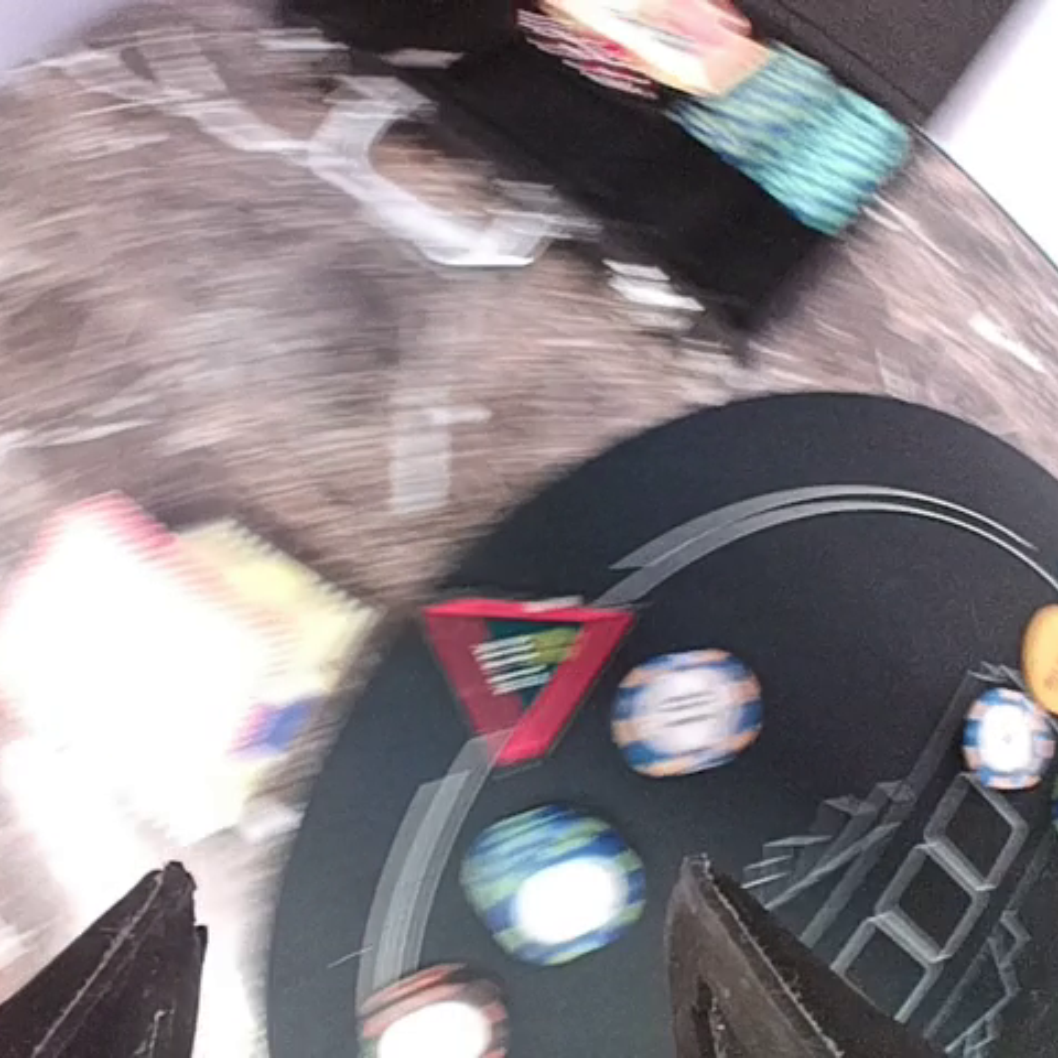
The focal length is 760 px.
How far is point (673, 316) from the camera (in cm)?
27.9
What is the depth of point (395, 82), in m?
0.294
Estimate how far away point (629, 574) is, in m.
0.269
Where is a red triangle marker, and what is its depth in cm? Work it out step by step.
Pixel: (523, 682)
Edges: (527, 602), (527, 759)
Apparent size = 759 - 602 = 157 px
Physical size ≈ 5.5 cm
Distance from the camera = focal length · physical size / apparent size = 760 · 5.5 / 157 = 26.6 cm
